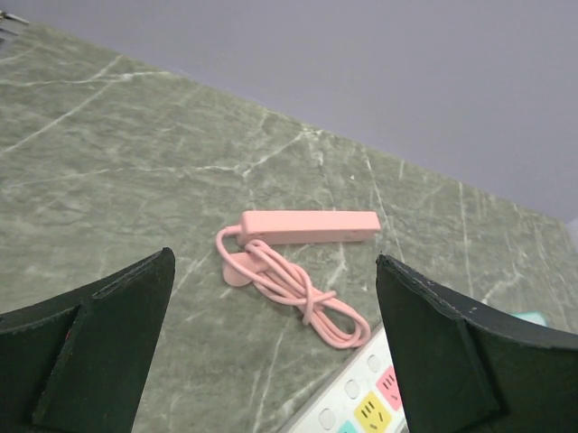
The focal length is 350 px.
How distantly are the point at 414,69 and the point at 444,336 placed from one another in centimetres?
54.1

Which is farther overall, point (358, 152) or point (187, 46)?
point (358, 152)

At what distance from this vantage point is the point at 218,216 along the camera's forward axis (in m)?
0.436

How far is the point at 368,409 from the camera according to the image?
353 mm

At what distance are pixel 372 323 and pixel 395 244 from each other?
144 millimetres

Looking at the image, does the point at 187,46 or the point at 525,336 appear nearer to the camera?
the point at 525,336

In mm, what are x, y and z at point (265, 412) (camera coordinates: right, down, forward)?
(-21, 188, 340)

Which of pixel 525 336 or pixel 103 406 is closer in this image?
pixel 525 336

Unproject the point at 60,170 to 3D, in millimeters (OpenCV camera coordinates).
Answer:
(-248, -52, 381)

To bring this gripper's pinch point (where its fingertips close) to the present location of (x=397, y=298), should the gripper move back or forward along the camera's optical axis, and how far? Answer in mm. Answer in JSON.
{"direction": "back", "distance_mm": 30}

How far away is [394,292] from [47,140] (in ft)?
1.392

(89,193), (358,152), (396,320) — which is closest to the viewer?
(396,320)

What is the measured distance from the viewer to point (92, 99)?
44.8 cm

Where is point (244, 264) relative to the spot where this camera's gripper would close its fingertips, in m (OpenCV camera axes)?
(-0.040, 0.031, 0.228)

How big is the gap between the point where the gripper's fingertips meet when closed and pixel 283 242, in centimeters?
29.4

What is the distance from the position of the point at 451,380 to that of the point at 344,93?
21.54 inches

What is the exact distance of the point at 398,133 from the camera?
63.3 centimetres

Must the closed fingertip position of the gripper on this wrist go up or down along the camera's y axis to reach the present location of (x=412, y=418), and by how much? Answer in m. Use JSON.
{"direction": "down", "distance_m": 0.043}

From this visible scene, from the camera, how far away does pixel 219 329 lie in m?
0.364

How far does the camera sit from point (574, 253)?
2.560ft

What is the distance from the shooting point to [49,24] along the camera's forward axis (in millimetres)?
485

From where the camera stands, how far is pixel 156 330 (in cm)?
13.2

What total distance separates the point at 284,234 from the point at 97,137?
0.253m

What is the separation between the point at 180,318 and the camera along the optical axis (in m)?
0.353

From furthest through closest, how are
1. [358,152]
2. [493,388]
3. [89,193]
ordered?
[358,152] → [89,193] → [493,388]

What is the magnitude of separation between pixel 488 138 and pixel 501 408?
68.7cm

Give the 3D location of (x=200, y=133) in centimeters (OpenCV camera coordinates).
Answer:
(-12.2, -12.0, 49.5)
